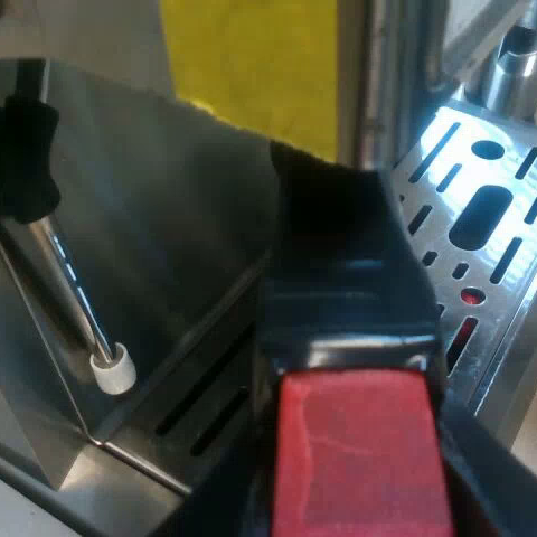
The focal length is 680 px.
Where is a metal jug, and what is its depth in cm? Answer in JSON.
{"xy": [526, 64], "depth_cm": 44.1}
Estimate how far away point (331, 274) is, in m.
0.098
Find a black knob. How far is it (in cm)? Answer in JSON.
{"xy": [8, 157], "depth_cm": 16.2}
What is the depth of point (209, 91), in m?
0.088
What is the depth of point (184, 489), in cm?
8.5
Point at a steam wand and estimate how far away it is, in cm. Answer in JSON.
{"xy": [69, 291], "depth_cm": 20.6}
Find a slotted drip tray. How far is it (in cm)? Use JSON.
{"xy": [534, 224], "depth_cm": 34.2}
